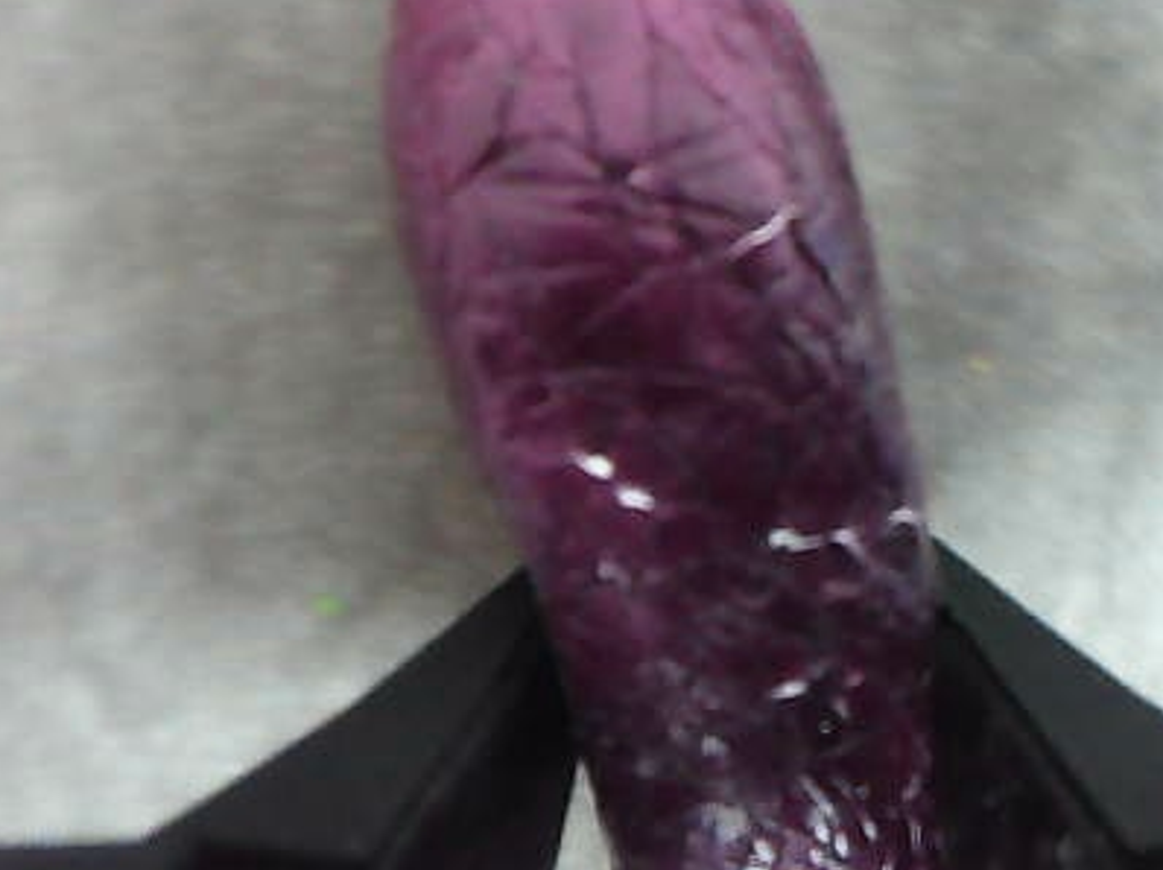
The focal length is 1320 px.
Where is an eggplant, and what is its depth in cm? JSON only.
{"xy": [638, 240], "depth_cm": 9.4}
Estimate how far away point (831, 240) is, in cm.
10.0
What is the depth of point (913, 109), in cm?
14.2
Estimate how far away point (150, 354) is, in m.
0.124
